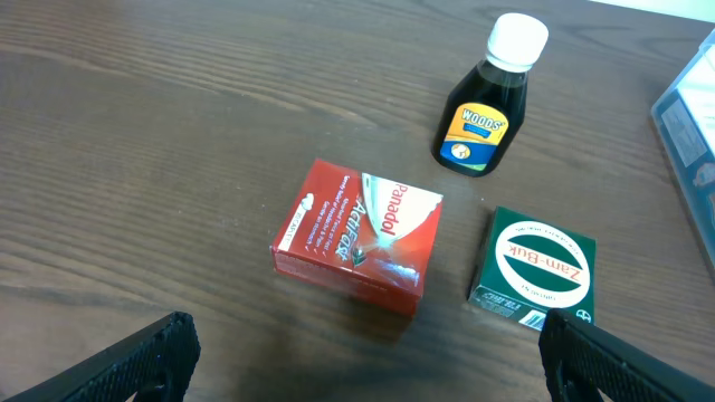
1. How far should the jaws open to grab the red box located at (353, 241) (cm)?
8.3 cm
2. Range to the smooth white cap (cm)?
20.3 cm
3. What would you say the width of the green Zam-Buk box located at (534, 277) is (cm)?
6.5 cm
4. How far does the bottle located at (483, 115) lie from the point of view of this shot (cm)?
23.8 cm
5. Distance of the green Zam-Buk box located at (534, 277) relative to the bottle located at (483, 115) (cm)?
10.6 cm
